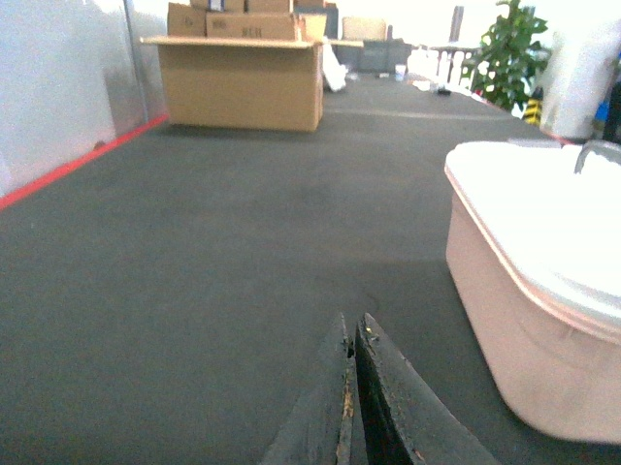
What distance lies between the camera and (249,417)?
0.331m

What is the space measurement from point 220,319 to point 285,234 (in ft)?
0.688

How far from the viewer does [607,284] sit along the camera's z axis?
0.755 ft

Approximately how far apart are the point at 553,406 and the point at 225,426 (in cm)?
25.5

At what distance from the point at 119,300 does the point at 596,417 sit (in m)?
0.472

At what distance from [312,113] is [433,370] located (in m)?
0.933

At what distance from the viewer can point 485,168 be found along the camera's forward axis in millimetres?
410

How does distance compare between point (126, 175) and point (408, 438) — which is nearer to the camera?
point (408, 438)

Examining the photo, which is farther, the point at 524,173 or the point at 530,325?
the point at 524,173

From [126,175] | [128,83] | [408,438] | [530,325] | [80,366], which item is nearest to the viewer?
[408,438]

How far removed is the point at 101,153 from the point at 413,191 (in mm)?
741

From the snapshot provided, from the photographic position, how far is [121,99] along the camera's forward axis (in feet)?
3.634

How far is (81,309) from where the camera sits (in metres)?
0.443

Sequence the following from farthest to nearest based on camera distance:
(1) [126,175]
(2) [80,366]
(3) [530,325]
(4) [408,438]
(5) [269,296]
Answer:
(1) [126,175] → (5) [269,296] → (2) [80,366] → (3) [530,325] → (4) [408,438]

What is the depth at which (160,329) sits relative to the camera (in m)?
0.417

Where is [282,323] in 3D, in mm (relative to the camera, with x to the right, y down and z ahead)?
(-36, 91, 433)

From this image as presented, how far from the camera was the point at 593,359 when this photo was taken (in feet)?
0.809

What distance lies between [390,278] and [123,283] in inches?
13.27

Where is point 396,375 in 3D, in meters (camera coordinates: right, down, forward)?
(0.015, 0.026, 0.075)

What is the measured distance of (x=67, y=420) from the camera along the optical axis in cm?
32.5

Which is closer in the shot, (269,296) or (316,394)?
(316,394)

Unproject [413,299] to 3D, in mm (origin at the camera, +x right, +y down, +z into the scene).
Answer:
(118, 71, 471)

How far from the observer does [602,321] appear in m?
0.222
